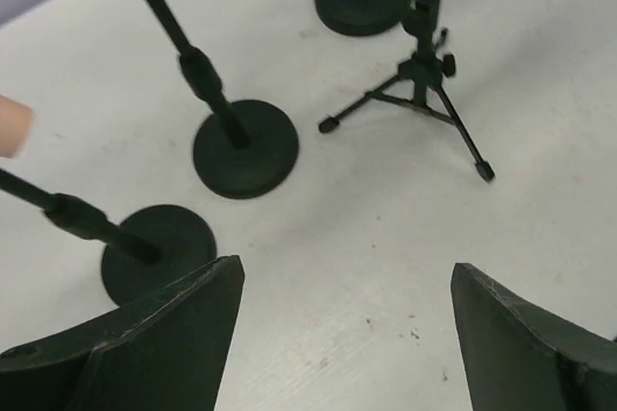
Q: left or right: which way must the small black tripod stand at (425, 68) shift to be centred horizontally in the frame?
A: left
Q: Do the gripper's fingertips sit more than 20 cm away from the pole at (71, 213), measured in a straight line? Yes or no?
A: Yes
Q: To land on the small black tripod stand at (425, 68), should the pole at (71, 213) move up or down on screen?
A: up
